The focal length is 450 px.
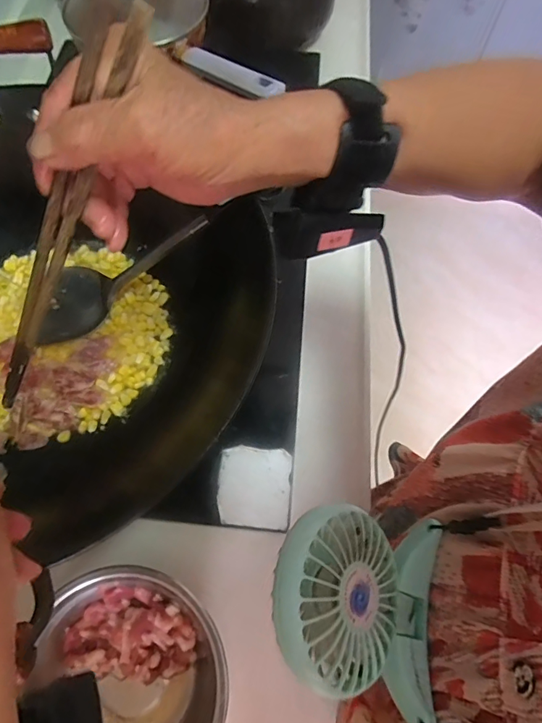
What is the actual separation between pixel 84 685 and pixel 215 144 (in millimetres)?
255

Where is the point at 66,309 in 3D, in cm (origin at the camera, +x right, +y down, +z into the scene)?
(-21.2, -5.3, 44.9)

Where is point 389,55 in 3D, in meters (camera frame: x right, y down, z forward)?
(0.325, -0.846, 1.287)

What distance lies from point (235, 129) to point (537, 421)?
199 mm

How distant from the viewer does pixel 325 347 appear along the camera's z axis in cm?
53.1

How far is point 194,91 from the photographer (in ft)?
0.67

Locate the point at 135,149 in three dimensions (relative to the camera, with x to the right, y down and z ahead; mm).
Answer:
(-60, -93, 195)

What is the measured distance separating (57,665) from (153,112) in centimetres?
43.7

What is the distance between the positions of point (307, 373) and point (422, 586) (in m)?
0.30

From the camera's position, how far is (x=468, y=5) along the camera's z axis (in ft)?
3.76

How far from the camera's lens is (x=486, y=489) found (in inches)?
8.78

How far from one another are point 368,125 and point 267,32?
23.21 inches

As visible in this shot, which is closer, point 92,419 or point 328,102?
point 328,102

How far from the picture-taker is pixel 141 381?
420mm

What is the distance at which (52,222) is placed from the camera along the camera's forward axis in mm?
230

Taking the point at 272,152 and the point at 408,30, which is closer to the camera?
the point at 272,152

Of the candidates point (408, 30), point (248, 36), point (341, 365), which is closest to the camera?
point (341, 365)

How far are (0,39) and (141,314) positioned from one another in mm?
288

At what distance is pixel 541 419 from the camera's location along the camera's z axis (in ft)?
0.72

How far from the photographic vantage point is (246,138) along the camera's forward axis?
0.714 ft

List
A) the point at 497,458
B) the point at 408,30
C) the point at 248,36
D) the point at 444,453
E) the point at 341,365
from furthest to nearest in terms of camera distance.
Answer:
the point at 408,30, the point at 248,36, the point at 341,365, the point at 444,453, the point at 497,458

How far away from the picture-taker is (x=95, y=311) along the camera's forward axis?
445 millimetres

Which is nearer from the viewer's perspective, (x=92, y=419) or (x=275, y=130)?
(x=275, y=130)
